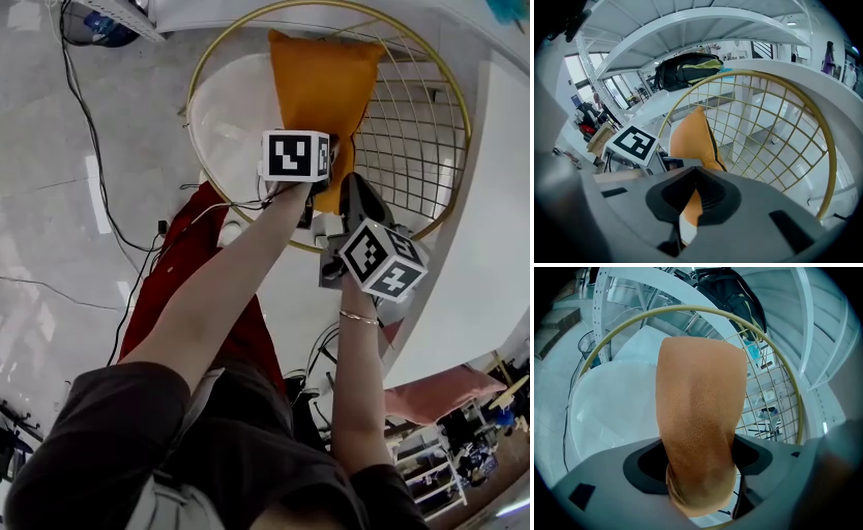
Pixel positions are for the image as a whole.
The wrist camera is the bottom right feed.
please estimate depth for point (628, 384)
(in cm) 11
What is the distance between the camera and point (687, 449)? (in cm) 8
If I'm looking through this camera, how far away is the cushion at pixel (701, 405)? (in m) 0.08
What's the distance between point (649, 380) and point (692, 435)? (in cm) 13
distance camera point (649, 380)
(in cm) 14
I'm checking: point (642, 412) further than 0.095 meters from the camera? yes
